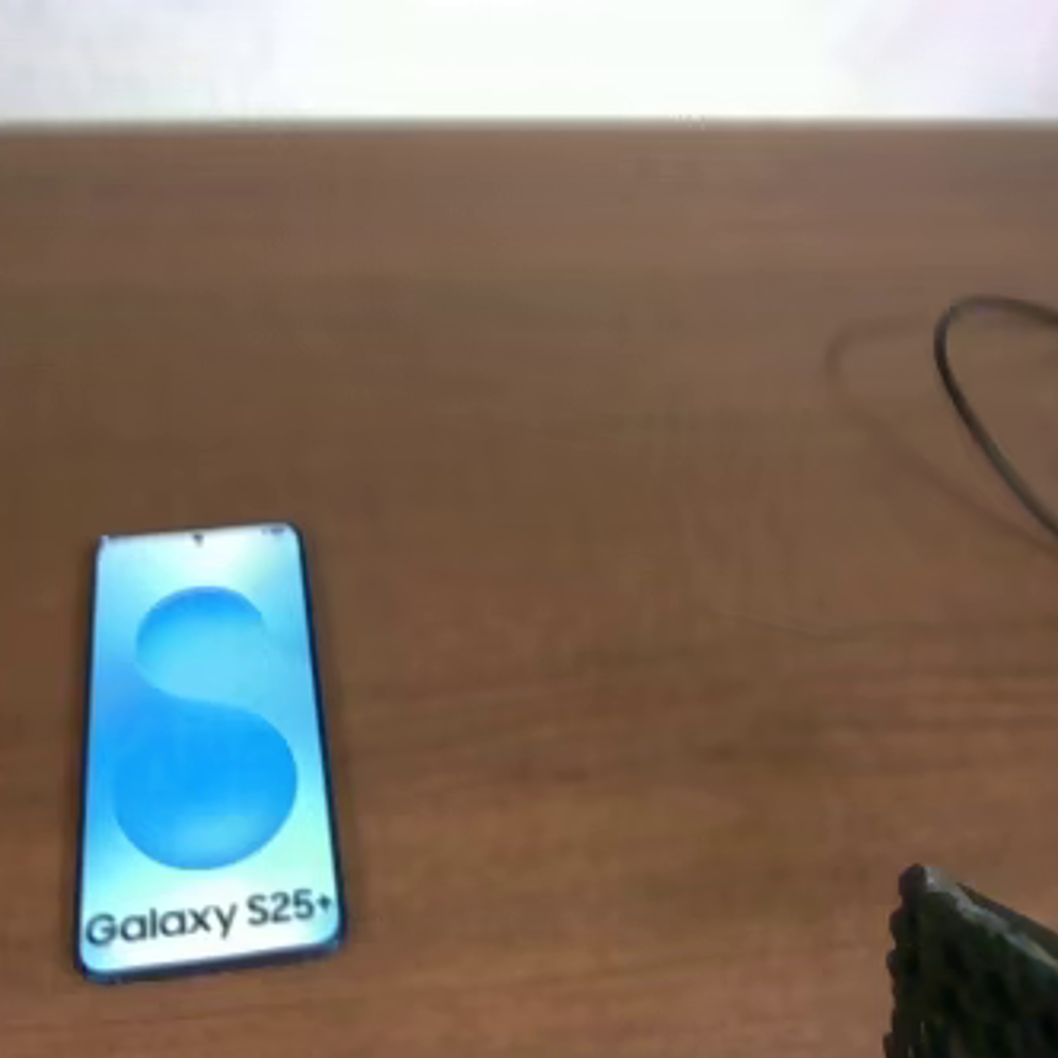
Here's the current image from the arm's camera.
Q1. would the phone be more than 100 mm across
A1. Nope

Q2. Give the depth of the phone relative to the camera.
A2. That's 295 mm.

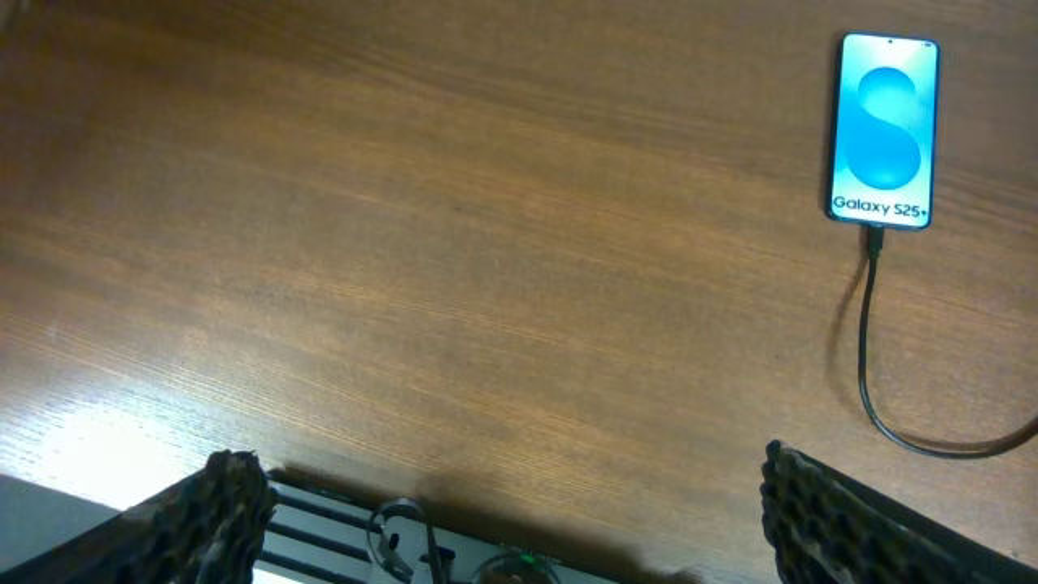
Q3. Give the depth of the phone relative to the camera.
A3. That's 410 mm.

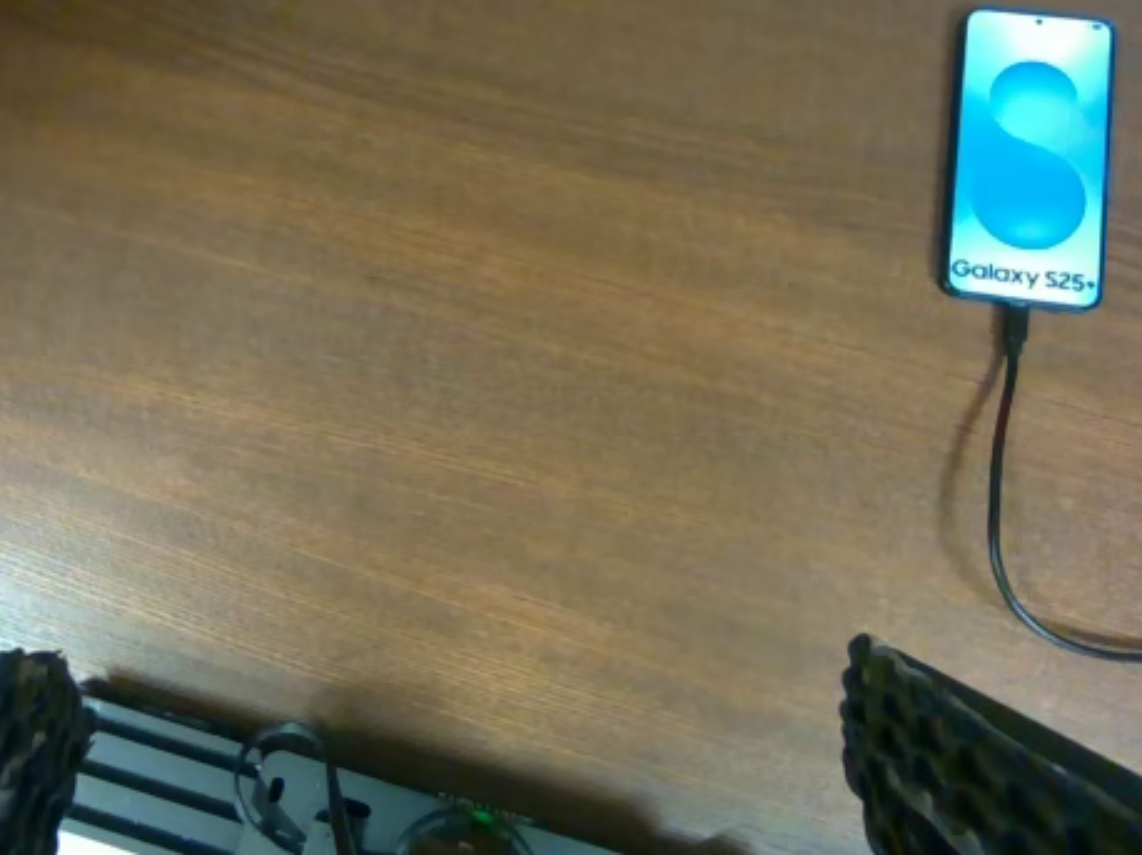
Q4. Give the depth of the phone relative to the camera.
A4. That's 410 mm.

